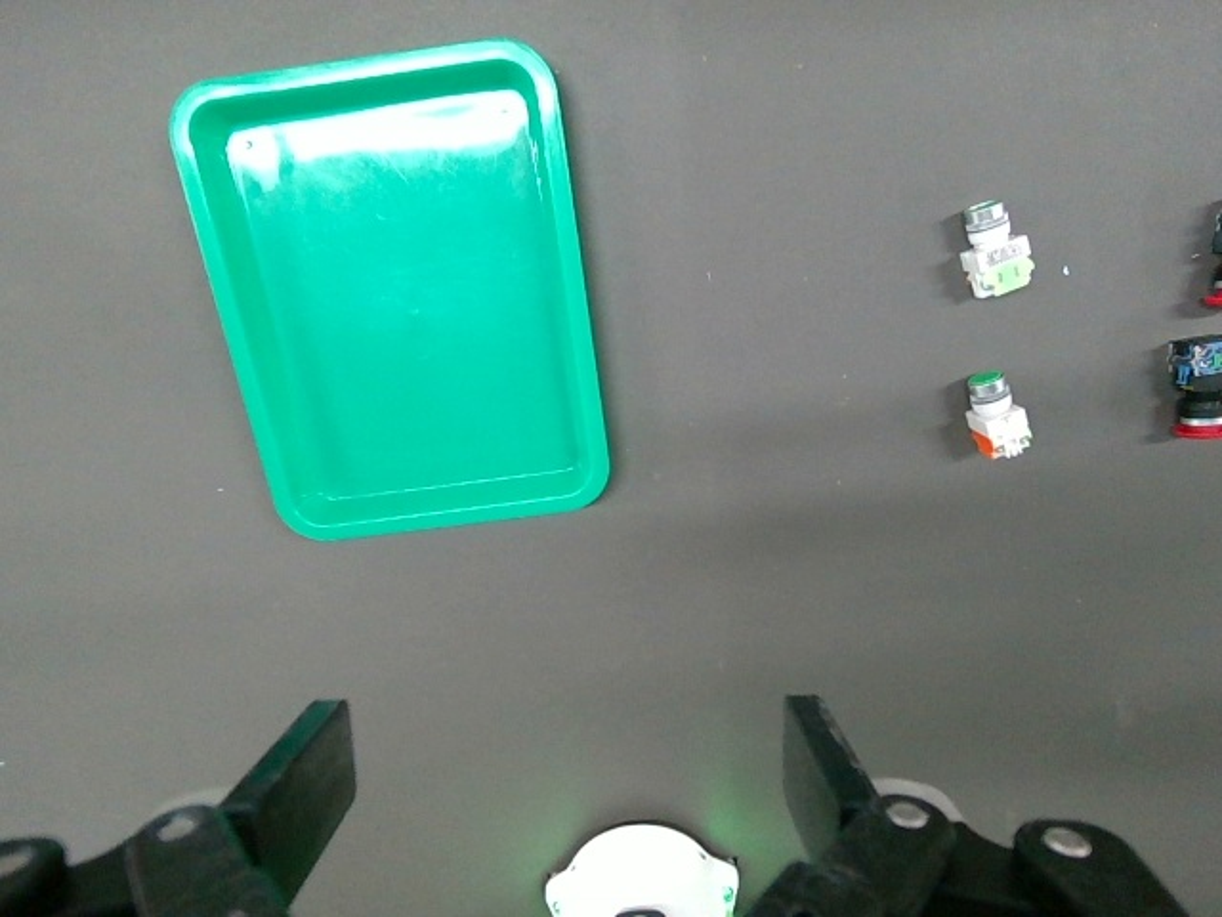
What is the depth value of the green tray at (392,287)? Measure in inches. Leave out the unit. 21.7
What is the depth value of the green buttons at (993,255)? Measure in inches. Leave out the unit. 20.4
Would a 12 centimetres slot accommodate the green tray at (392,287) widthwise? Nope
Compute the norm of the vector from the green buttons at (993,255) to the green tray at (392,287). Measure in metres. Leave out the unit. 0.434
